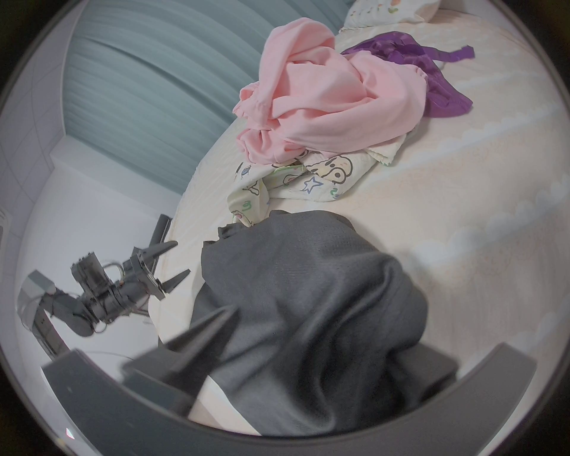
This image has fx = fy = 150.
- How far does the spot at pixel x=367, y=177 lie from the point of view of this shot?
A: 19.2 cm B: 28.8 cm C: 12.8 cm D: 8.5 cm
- C: 12.8 cm
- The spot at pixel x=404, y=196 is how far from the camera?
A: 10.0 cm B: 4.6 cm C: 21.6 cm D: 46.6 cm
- A: 10.0 cm
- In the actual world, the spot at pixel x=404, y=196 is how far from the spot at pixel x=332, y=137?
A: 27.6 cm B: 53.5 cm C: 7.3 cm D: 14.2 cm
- C: 7.3 cm
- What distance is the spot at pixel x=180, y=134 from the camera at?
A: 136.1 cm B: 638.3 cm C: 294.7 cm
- A: 136.1 cm
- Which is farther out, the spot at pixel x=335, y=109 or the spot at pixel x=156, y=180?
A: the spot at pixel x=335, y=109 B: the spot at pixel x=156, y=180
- B: the spot at pixel x=156, y=180
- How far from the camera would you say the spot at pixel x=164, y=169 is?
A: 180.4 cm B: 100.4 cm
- A: 180.4 cm
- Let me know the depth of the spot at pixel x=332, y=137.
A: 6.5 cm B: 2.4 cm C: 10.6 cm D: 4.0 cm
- C: 10.6 cm
